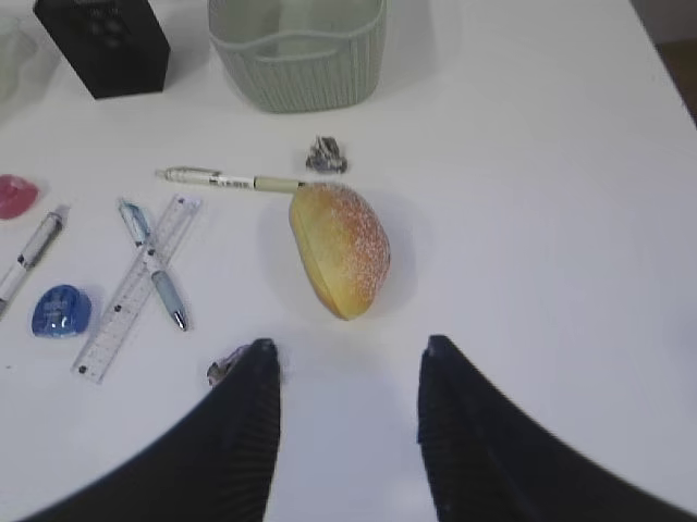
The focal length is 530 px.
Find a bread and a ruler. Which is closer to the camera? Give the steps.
Bread: at (342, 241), depth ≈ 35.4 cm
Ruler: at (105, 343), depth ≈ 39.8 cm
Comparison: 35.4 < 39.8
Answer: bread
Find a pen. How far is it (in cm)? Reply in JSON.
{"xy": [49, 228], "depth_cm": 45.5}
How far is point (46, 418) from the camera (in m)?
0.377
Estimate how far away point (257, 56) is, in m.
0.431
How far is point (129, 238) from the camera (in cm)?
45.0
